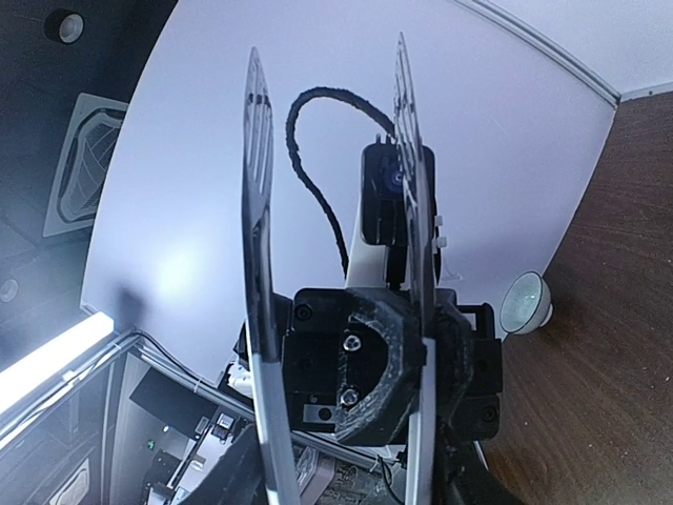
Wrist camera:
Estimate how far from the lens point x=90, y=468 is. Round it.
Looks like 339 centimeters.
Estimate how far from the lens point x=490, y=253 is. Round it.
Looks like 66 centimeters.
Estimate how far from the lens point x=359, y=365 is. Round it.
Looks like 13 centimeters.
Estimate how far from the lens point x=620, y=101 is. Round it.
Looks like 54 centimeters.
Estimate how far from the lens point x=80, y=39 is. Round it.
Looks like 132 centimeters.
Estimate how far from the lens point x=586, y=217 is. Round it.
Looks like 54 centimeters.
